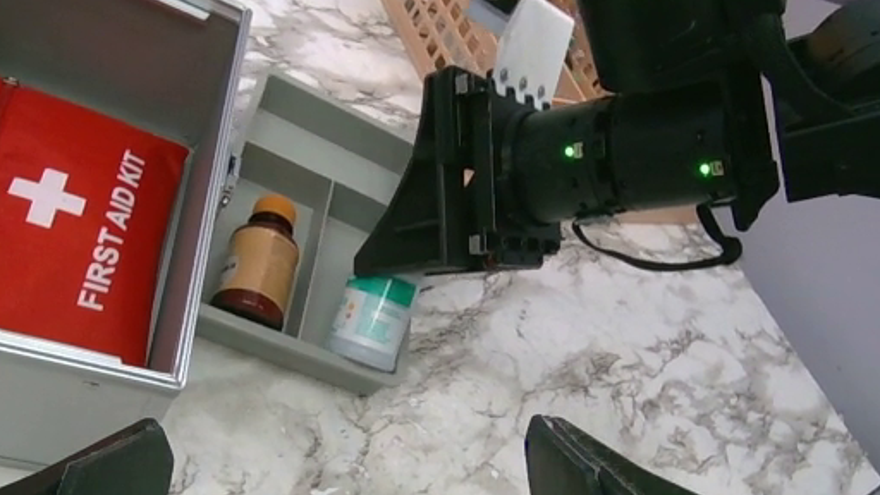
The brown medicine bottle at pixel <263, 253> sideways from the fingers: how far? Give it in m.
0.061 meters to the left

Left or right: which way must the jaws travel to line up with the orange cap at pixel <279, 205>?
left

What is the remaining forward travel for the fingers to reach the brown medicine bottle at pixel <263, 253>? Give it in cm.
22.4 centimeters

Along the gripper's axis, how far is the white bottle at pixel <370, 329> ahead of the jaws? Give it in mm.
184 millimeters

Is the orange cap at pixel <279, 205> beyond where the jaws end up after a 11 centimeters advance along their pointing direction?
yep

